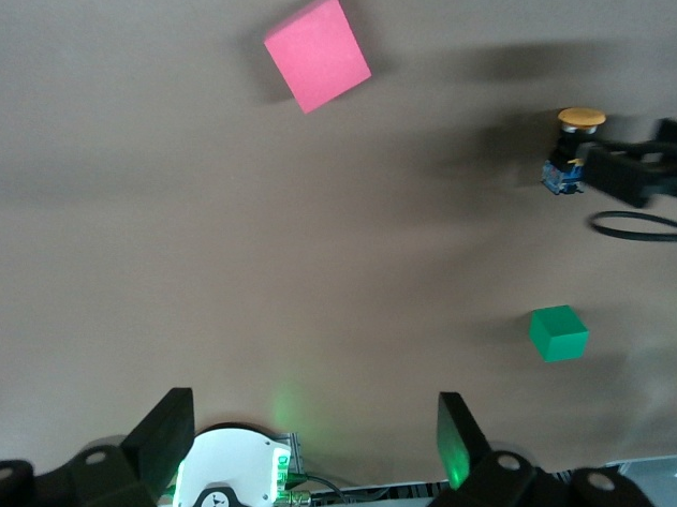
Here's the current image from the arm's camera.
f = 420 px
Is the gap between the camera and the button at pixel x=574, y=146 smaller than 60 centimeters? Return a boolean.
true

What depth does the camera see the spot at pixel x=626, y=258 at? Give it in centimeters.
51.5

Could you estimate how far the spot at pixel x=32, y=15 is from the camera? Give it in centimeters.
32.7

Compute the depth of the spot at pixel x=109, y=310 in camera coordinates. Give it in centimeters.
49.8

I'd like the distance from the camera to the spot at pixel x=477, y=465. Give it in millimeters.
105

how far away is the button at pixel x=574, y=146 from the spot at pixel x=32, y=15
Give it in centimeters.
47.3

